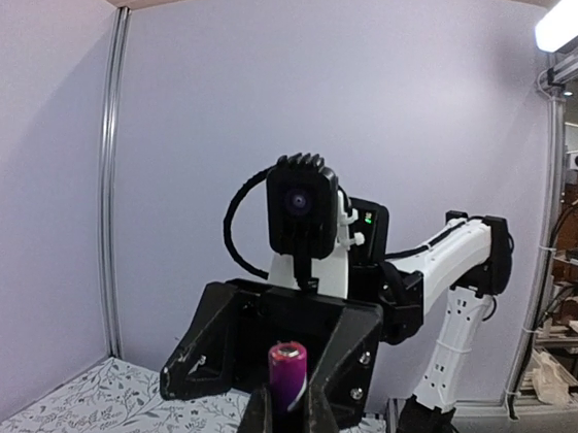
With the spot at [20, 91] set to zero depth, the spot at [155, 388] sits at 18 centimetres.
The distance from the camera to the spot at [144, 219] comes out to 81 centimetres.
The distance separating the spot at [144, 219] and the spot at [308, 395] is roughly 81 centimetres.
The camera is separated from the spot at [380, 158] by 68 centimetres.
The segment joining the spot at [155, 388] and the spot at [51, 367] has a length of 26 centimetres.
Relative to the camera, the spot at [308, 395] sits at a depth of 8 centimetres.
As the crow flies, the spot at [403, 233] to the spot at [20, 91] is 83 centimetres.
